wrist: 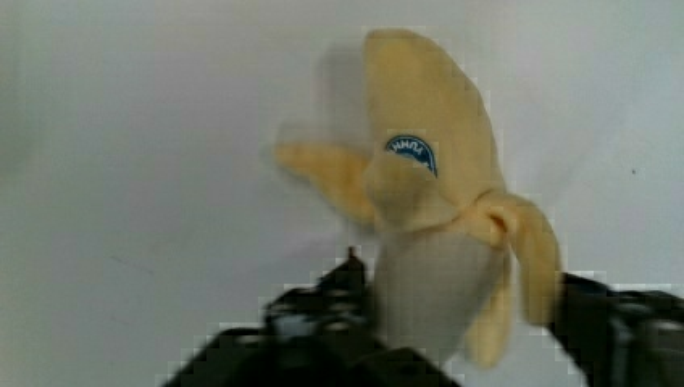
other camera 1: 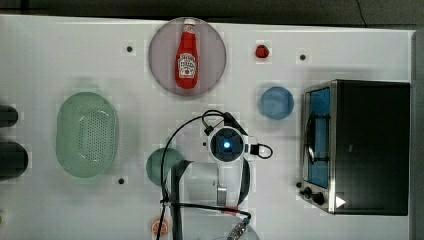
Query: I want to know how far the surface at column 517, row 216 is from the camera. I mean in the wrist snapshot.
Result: 15.5 cm
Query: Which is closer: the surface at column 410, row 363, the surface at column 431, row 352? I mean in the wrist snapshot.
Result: The surface at column 410, row 363
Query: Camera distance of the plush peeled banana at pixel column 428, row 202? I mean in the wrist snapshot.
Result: 15.4 cm
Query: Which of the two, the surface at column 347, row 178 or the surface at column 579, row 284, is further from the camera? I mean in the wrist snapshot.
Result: The surface at column 347, row 178
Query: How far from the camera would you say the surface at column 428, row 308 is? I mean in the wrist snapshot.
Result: 15.6 cm
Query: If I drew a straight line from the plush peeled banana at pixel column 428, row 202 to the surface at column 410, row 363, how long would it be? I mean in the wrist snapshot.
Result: 7.5 cm
